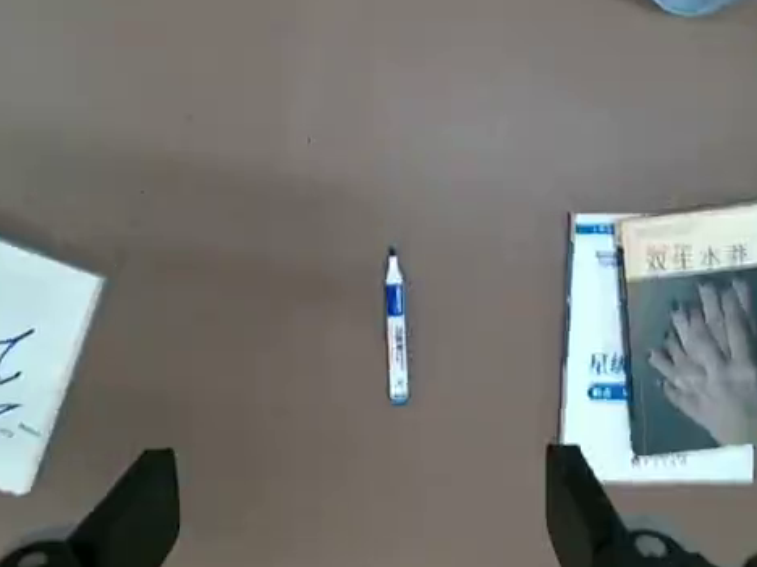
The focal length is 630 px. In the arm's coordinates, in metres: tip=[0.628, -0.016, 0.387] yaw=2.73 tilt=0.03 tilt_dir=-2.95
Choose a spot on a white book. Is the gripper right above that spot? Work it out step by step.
White book: at (592, 373)
Where the gripper would land: (382, 250)
Error right in the image: about 0.182 m
Error up in the image: about -0.109 m
Image right, in the arm's axes = (cos(yaw), sin(yaw)) = (cos(2.73), sin(2.73)) = (-0.916, 0.400)
Image up, in the arm's axes = (-sin(yaw), cos(yaw)) = (-0.400, -0.916)
Move = error right * image right + error up * image up = 0.182 * (-0.916, 0.400) + (-0.109) * (-0.400, -0.916) = (-0.123, 0.173) m
New position = tip + move = (0.628, -0.016) + (-0.123, 0.173) = (0.505, 0.157) m
Distance to move = sqrt((-0.123)^2 + 0.173^2) = 0.212 m
Lined up (within 0.02 m)? 0.212 >= 0.02, so no
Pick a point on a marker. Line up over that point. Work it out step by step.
Marker: at (395, 327)
Where the gripper would land: (382, 250)
Error right in the image: about 0.011 m
Error up in the image: about -0.065 m
Image right, in the arm's axes = (cos(yaw), sin(yaw)) = (cos(2.73), sin(2.73)) = (-0.916, 0.400)
Image up, in the arm's axes = (-sin(yaw), cos(yaw)) = (-0.400, -0.916)
Move = error right * image right + error up * image up = 0.011 * (-0.916, 0.400) + (-0.065) * (-0.400, -0.916) = (0.016, 0.064) m
New position = tip + move = (0.628, -0.016) + (0.016, 0.064) = (0.644, 0.048) m
Distance to move = sqrt(0.016^2 + 0.064^2) = 0.066 m
Lined up before moving (within 0.02 m)? 0.066 >= 0.02, so no
